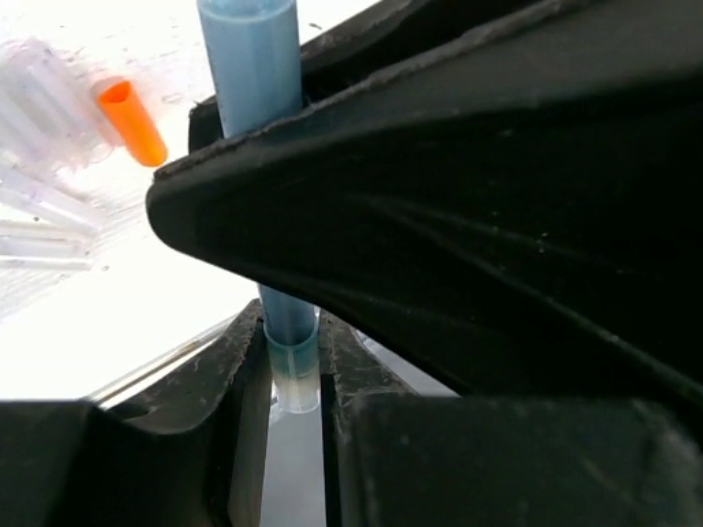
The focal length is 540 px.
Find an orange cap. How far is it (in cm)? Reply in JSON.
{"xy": [119, 101], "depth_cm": 18.2}
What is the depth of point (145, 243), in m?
0.228
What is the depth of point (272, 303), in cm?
10.3
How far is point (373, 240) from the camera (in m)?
0.067
